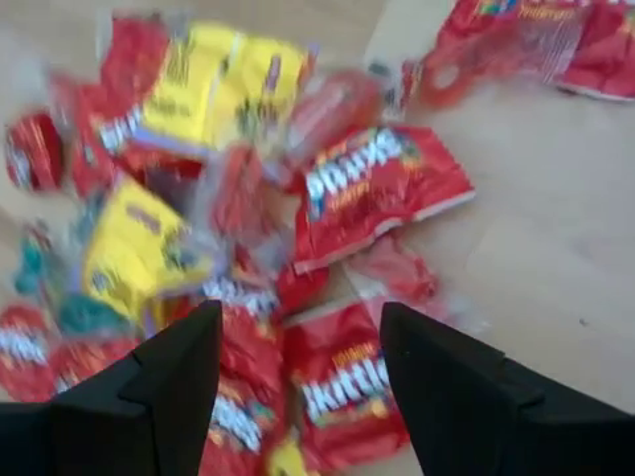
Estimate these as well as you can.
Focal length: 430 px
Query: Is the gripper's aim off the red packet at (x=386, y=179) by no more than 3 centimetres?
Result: no
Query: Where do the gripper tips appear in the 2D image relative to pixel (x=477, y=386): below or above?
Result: above
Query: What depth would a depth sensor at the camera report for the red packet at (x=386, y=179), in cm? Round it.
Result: 19 centimetres
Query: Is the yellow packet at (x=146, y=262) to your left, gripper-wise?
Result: yes
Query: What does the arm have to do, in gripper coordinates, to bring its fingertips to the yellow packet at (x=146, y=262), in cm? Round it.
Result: 7 centimetres to the left; 4 centimetres down; 12 centimetres forward
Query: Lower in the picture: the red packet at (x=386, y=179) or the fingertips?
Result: the fingertips
